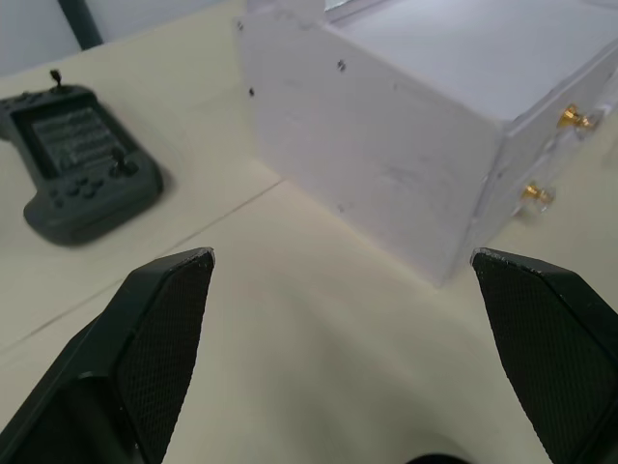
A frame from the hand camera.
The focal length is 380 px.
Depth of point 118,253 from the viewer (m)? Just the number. 0.268
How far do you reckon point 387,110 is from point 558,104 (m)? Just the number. 0.084
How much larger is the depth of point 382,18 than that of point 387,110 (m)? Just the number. 0.029
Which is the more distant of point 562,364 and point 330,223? point 330,223
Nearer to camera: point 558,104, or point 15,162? point 558,104
